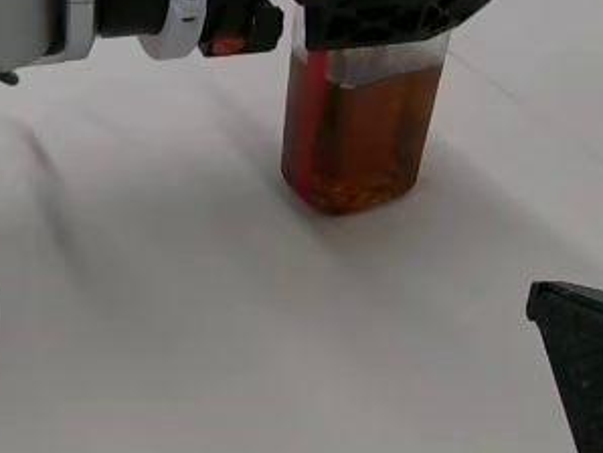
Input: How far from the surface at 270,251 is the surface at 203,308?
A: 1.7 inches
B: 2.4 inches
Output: A
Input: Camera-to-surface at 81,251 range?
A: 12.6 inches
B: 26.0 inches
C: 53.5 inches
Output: A
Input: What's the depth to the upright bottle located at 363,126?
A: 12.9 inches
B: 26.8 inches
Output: A
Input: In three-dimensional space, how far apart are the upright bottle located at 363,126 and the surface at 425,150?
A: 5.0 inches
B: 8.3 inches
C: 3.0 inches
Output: C
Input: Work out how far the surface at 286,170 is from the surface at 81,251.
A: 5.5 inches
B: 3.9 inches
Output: B
